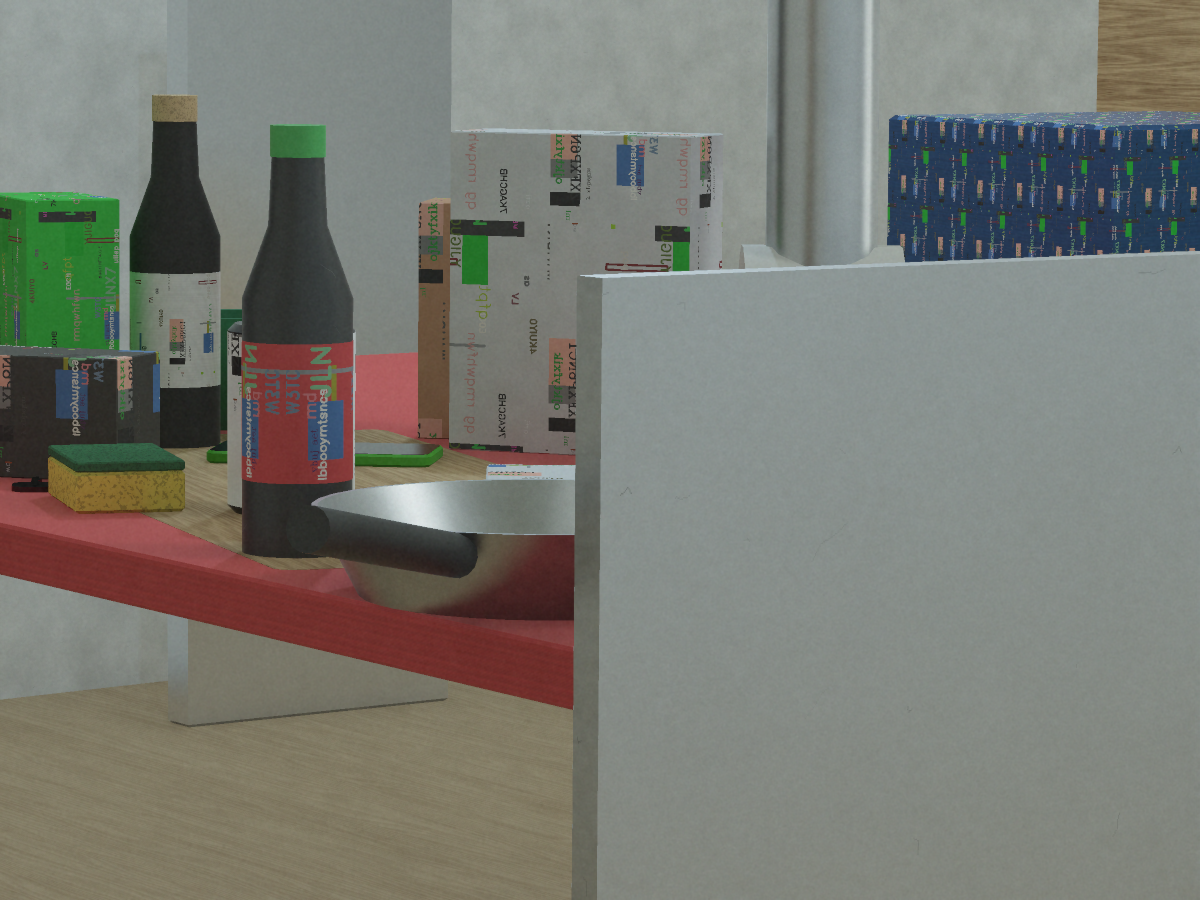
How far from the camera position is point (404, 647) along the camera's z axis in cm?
222.2

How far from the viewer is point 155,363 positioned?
2807mm

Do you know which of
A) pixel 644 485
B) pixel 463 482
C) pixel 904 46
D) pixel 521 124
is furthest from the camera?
pixel 904 46

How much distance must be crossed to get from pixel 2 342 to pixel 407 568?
0.914m

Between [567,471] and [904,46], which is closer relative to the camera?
[567,471]

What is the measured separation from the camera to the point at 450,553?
2.142 metres

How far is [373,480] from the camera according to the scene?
2786mm

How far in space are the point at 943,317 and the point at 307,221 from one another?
405 mm

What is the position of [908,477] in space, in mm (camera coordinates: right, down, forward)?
(149, 13, 2170)

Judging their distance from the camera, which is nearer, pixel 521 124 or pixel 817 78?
pixel 817 78

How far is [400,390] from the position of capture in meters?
3.385

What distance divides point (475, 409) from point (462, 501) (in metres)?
0.579

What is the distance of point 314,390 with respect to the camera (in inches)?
94.76

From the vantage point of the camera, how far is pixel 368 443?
9.594 feet

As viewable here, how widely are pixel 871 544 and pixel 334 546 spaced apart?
0.284 meters

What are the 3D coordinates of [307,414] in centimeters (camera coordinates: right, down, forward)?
(-15.6, -1.9, 240.7)

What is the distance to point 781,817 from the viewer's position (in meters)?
2.143
